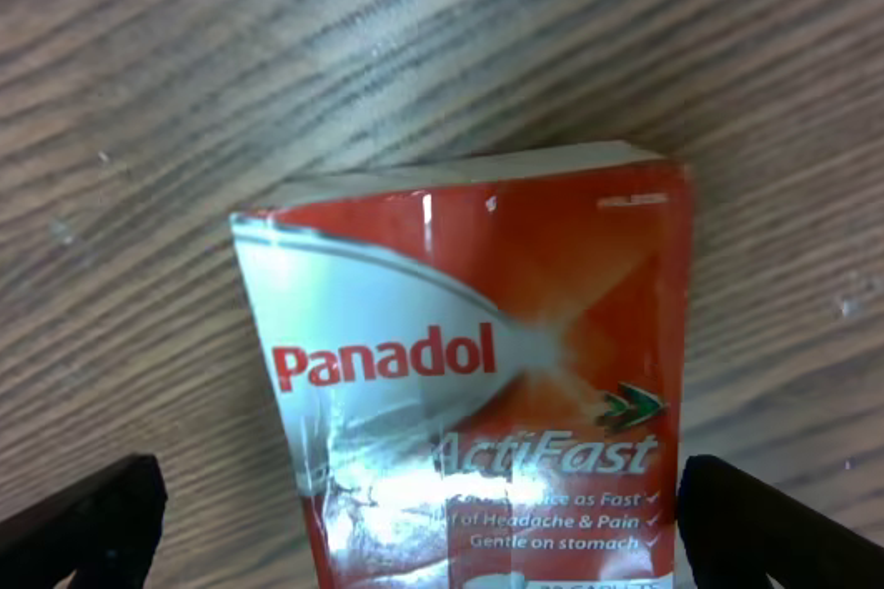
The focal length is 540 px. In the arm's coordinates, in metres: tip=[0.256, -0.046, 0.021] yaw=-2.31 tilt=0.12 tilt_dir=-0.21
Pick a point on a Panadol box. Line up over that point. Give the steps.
Panadol box: at (468, 356)
Where the gripper would land: (413, 476)
Gap right in the picture ≈ 0.009 m
Gap up in the picture ≈ 0.024 m
Picture right, in the arm's axes = (cos(yaw), sin(yaw)) = (cos(-2.31), sin(-2.31)) = (-0.674, -0.739)
Picture up, in the arm's axes = (-sin(yaw), cos(yaw)) = (0.739, -0.674)
Move = gap right × picture right + gap up × picture up = 0.009 × (-0.674, -0.739) + 0.024 × (0.739, -0.674) = (0.012, -0.023) m
New position = tip + move = (0.256, -0.046) + (0.012, -0.023) = (0.268, -0.069) m
Length of the move = √(0.012² + (-0.023)²) = 0.026 m
Lined up before the move (within 0.02 m)? 0.026 ≥ 0.02, so no
